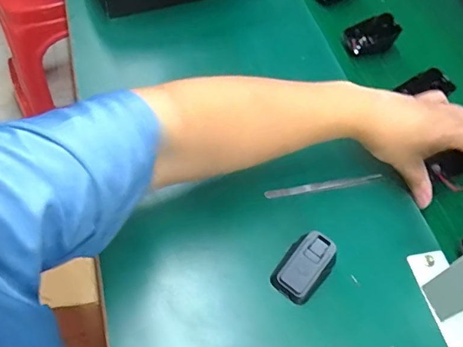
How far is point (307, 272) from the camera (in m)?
0.434
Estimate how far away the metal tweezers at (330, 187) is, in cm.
51.6
